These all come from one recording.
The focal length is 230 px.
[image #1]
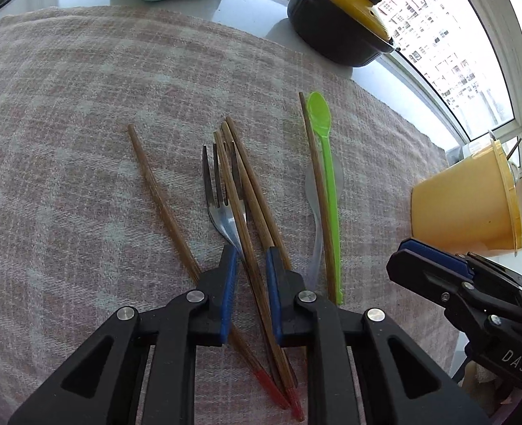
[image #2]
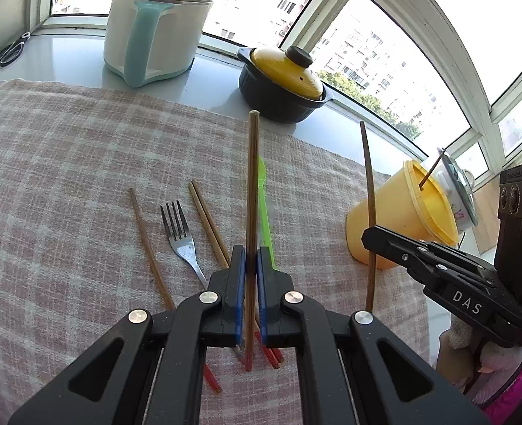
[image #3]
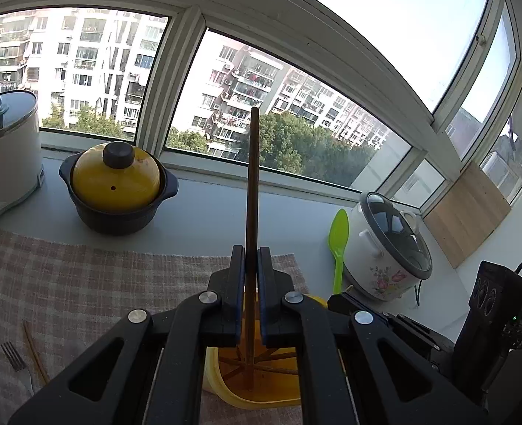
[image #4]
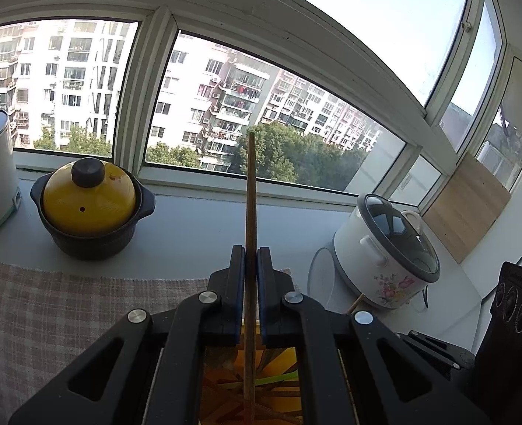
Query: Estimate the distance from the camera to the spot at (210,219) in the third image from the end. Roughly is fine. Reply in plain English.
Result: Seen from the camera, the spot at (210,219) in the third image from the end lies at a depth of 9 inches.
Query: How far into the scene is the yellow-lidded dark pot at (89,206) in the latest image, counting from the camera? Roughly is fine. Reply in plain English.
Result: The camera is separated from the yellow-lidded dark pot at (89,206) in the latest image by 9 inches.
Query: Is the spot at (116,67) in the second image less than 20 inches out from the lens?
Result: Yes.
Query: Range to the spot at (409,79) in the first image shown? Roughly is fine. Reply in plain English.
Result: The spot at (409,79) in the first image shown appears at a camera distance of 17 inches.
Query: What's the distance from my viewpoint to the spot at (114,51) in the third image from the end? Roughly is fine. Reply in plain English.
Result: The range from the camera to the spot at (114,51) in the third image from the end is 9 inches.
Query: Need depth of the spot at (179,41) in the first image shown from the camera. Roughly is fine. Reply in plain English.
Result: Looking through the camera, the spot at (179,41) in the first image shown is about 6 inches away.
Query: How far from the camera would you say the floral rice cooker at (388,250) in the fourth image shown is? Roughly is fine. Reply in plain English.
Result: The z-distance from the camera to the floral rice cooker at (388,250) in the fourth image shown is 14 inches.
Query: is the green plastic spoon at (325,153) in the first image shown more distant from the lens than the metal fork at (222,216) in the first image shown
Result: Yes.
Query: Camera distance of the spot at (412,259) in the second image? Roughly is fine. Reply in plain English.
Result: The range from the camera to the spot at (412,259) in the second image is 5 inches.
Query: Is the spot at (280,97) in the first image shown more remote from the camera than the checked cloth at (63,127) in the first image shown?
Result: Yes.
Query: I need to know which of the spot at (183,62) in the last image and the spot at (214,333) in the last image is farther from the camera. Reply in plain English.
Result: Between the spot at (183,62) in the last image and the spot at (214,333) in the last image, the greater distance from the camera belongs to the spot at (183,62) in the last image.
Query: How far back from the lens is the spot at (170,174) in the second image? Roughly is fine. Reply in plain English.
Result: The spot at (170,174) in the second image is at a depth of 10 inches.
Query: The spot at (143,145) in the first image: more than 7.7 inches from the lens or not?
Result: No.
